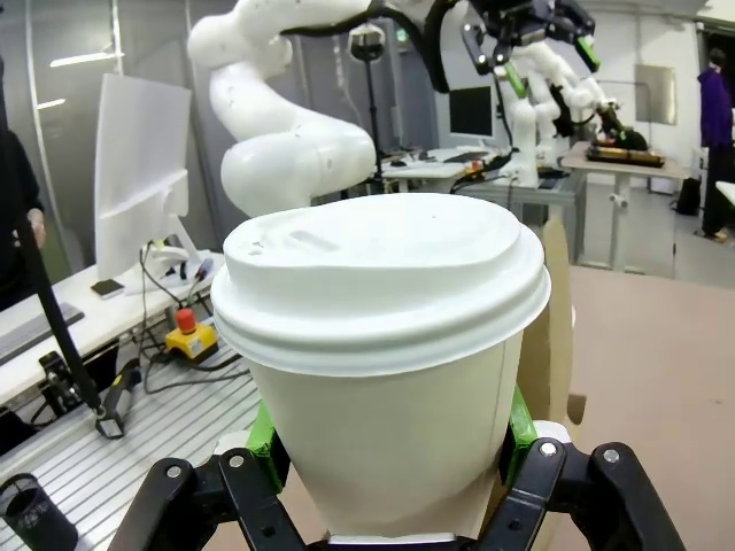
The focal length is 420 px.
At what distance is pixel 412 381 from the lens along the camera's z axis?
0.252 ft

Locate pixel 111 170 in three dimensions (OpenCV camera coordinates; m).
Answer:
(-0.443, -0.200, 0.615)

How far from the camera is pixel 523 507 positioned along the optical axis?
78 mm

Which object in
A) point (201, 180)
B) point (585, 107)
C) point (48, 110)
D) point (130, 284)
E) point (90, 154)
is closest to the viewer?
point (130, 284)

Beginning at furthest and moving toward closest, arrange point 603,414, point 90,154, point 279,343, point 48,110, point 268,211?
point 90,154
point 48,110
point 268,211
point 603,414
point 279,343

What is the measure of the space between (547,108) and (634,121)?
381.1 centimetres

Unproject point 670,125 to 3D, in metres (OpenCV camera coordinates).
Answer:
(4.073, -2.152, 4.283)

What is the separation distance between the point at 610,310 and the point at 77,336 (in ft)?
3.046

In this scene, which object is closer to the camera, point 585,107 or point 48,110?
point 585,107

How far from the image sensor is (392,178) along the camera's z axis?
7.048 feet

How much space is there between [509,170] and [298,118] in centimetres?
154.9

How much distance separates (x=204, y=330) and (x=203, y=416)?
200 millimetres

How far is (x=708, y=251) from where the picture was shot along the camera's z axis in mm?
2669

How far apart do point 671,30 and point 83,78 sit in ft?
21.484

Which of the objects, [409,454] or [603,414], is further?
[603,414]

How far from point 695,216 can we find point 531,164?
3301 mm

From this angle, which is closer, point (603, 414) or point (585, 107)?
point (603, 414)

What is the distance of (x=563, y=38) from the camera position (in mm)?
368

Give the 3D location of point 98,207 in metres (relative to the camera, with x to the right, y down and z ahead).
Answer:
(-0.448, -0.130, 0.589)

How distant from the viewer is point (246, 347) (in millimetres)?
83

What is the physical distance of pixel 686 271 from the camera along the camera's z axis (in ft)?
7.915

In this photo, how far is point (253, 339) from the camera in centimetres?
8.0

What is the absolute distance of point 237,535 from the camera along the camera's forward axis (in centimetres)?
27.3
